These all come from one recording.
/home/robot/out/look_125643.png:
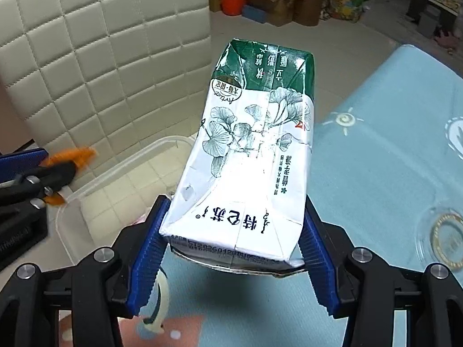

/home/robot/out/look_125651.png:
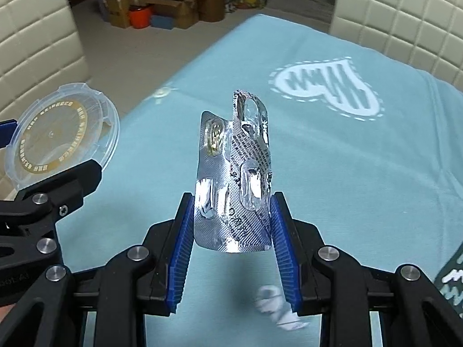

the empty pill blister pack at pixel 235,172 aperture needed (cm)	3.3
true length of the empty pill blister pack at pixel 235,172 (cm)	5.9
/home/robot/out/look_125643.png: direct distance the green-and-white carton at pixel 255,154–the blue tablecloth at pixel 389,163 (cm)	21.0
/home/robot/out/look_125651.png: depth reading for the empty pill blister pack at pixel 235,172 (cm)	11.4
